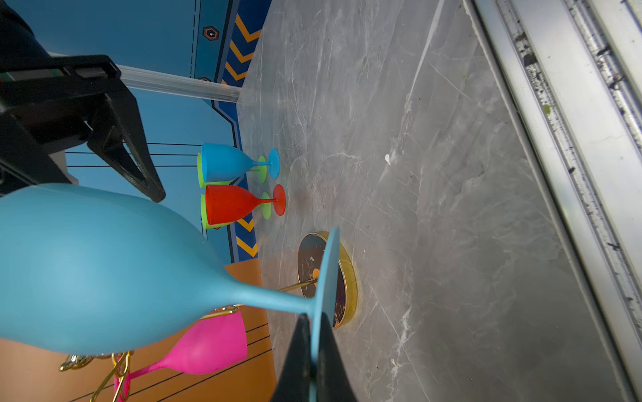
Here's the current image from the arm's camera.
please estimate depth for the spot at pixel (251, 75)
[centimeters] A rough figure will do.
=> 69 cm
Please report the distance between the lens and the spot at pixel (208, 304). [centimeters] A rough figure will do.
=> 9 cm
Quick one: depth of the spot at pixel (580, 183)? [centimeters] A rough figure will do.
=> 16 cm
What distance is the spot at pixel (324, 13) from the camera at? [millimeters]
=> 373 mm
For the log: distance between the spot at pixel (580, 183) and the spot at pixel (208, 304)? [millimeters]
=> 241 mm
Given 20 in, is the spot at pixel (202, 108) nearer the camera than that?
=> no
